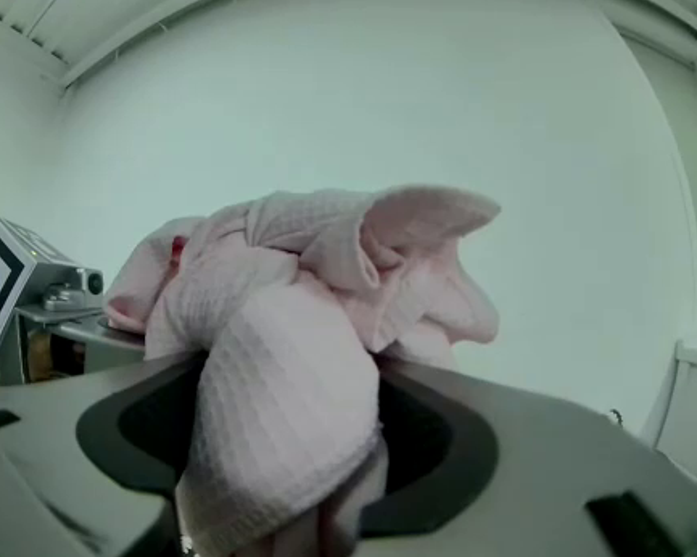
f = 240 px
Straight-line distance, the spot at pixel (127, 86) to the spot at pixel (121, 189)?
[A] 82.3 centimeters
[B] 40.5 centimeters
A
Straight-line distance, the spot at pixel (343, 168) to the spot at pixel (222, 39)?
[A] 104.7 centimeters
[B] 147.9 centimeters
A
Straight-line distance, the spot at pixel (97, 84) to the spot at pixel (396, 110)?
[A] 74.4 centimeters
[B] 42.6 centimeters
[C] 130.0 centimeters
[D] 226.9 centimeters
D
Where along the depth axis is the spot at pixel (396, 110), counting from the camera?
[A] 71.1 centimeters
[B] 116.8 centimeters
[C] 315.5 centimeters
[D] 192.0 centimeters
A
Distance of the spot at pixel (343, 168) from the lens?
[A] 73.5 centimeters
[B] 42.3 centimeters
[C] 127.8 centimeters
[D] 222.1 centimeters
A
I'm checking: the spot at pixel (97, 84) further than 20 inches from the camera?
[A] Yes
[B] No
A
